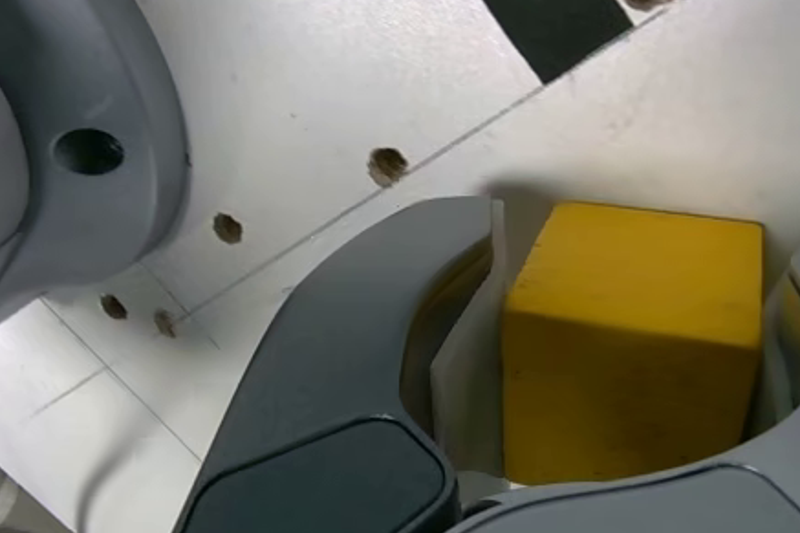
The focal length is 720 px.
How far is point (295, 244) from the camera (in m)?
0.169
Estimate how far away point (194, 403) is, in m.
0.217
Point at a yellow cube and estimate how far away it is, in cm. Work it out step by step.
Location: (636, 304)
Edge pixels: (502, 343), (758, 349)
Size in pixels = √((758 − 502)² + (349 − 343)²) = 256 px
Physical size ≈ 3.7 cm
Distance from the camera = focal length × physical size ÷ size in pixels = 720 × 3.7 ÷ 256 = 10.4 cm
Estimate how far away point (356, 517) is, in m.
0.067
